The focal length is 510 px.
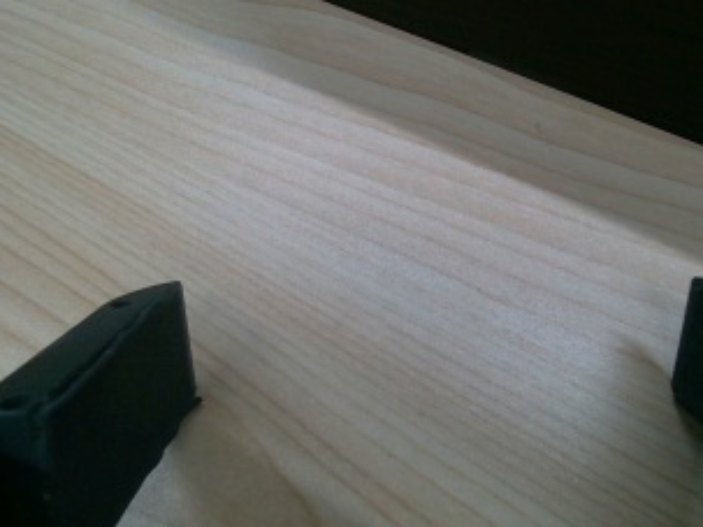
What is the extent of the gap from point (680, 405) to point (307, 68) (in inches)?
4.65

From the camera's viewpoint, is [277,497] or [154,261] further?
[154,261]

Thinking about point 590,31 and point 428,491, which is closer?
point 428,491

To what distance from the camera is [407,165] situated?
120mm

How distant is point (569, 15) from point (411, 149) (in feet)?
0.153

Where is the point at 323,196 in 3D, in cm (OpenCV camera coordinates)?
(-0.6, -1.6, 11.8)

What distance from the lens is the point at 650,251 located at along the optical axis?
0.346 feet

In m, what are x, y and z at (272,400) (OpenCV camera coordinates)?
(-0.015, 0.026, 0.097)

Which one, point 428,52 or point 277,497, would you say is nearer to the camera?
point 277,497

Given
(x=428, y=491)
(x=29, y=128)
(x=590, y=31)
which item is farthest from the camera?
(x=29, y=128)

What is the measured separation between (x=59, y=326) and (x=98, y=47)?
84mm

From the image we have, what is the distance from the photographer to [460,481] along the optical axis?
0.088 meters

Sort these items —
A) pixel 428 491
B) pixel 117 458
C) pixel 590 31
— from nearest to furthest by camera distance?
1. pixel 117 458
2. pixel 428 491
3. pixel 590 31

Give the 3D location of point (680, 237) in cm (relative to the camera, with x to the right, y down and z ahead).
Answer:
(7.3, -0.6, 10.6)

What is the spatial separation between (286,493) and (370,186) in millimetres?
67

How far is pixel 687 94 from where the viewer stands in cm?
10.9

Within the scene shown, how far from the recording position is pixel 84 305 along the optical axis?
10.9 cm

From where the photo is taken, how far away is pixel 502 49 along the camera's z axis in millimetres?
128

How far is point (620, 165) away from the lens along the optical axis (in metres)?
0.116

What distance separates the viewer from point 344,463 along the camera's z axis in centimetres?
9.1

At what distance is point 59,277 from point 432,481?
0.288 ft

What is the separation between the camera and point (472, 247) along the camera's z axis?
0.109 m

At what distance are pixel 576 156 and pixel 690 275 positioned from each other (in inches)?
1.46
